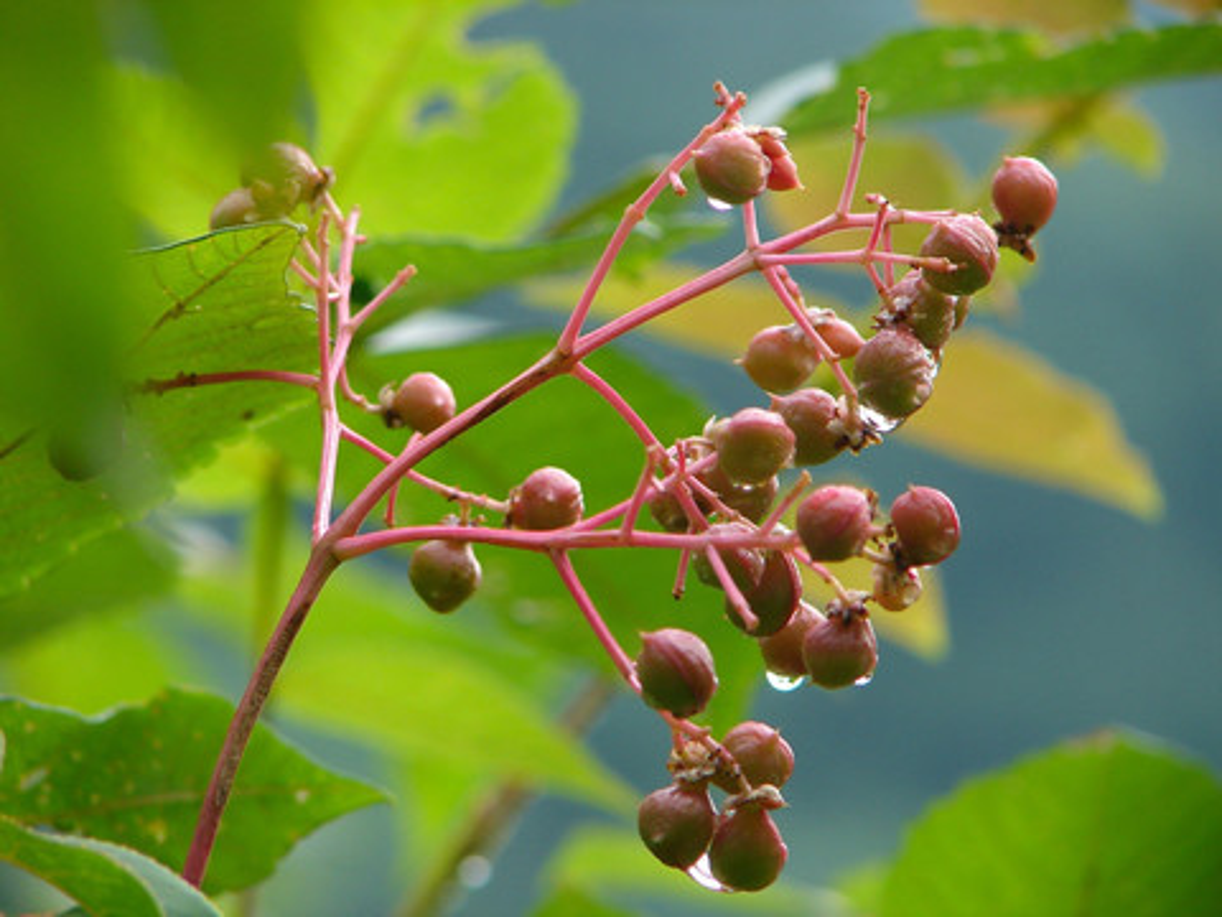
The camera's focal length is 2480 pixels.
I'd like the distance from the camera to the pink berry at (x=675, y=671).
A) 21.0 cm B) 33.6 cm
A
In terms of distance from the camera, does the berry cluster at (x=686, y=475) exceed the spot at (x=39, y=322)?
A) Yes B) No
A
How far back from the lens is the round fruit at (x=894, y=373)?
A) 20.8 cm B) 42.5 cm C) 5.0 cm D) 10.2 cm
A
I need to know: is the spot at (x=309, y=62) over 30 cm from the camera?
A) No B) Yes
A
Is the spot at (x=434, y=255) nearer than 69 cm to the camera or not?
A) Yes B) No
A
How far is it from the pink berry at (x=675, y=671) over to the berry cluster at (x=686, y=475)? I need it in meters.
0.018 m.
